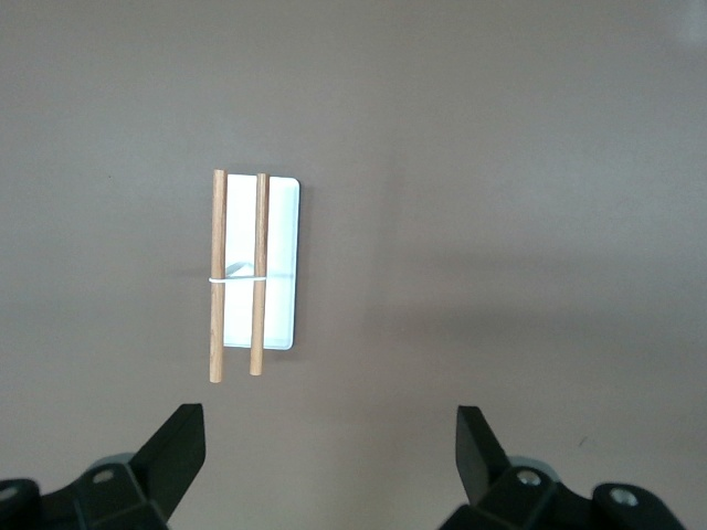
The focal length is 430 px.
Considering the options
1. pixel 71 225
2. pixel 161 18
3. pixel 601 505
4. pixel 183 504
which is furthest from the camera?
pixel 183 504

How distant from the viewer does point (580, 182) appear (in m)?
0.588

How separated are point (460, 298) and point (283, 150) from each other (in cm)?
31.9

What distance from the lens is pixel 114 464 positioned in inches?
4.54

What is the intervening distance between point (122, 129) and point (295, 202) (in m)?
0.253

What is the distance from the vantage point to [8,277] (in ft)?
1.952

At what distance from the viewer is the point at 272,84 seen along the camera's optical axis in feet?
1.853

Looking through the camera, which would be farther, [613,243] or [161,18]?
[613,243]

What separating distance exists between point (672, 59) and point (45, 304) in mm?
922

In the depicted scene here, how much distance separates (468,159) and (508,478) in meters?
0.530

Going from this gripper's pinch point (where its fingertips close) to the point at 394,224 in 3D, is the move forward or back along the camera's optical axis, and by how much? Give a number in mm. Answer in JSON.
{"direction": "forward", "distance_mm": 428}

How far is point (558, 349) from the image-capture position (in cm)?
62.1

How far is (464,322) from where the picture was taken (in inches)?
24.15

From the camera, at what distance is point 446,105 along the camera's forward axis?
0.571 meters

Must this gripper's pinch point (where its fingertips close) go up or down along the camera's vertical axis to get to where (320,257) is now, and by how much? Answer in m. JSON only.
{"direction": "up", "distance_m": 0.079}

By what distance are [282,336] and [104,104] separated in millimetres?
392

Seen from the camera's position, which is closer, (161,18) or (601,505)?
(601,505)

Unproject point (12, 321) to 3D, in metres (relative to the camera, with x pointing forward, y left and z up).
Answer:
(0.603, 0.490, -0.074)

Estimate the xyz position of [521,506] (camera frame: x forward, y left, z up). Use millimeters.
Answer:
(95, -37, -53)

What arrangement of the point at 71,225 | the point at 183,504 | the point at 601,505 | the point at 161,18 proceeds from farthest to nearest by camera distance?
the point at 183,504 > the point at 71,225 > the point at 161,18 > the point at 601,505

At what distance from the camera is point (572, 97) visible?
0.572m

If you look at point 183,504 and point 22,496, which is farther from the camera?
point 183,504

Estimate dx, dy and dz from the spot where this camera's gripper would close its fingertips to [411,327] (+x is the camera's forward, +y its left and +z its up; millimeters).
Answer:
(449, -88, -20)

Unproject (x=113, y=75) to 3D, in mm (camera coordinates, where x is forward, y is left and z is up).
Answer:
(561, 322, 257)

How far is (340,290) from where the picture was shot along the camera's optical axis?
1.982 feet

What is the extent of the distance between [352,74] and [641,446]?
0.689m

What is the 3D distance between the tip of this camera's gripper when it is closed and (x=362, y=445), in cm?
51.4
